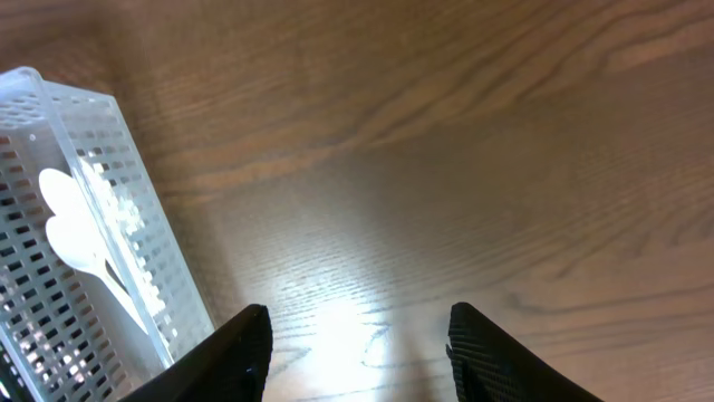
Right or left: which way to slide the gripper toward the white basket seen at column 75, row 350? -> left
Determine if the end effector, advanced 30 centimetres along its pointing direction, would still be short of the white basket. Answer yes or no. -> no
